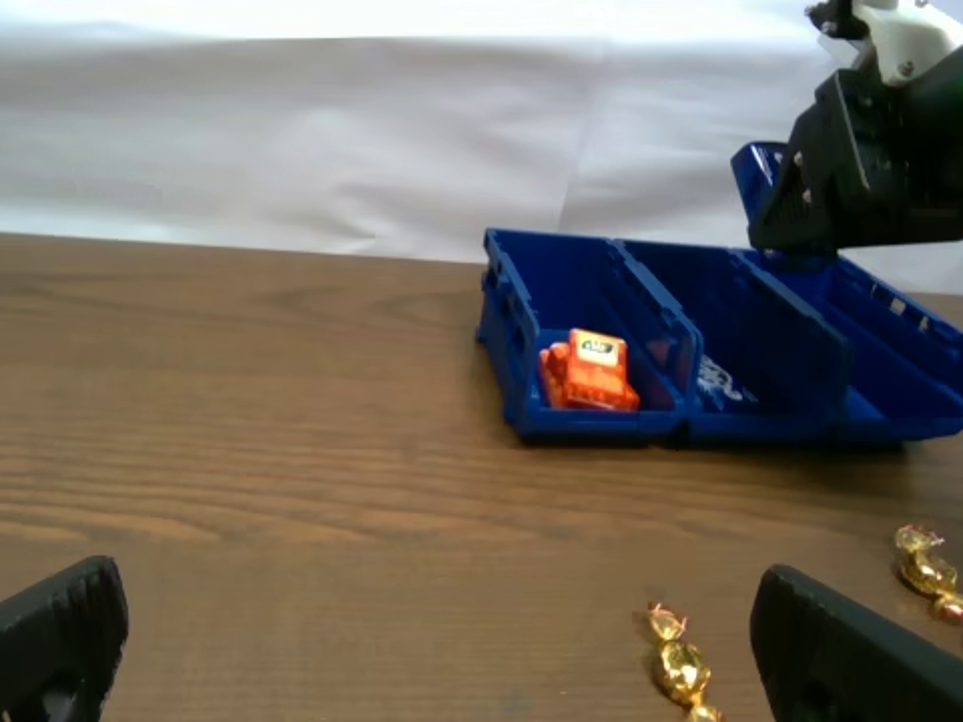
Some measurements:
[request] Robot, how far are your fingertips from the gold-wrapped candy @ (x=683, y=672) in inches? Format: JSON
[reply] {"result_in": 9}
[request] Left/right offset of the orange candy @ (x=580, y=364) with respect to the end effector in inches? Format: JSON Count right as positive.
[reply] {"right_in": 3}
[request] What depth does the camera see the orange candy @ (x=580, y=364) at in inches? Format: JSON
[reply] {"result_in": 16}
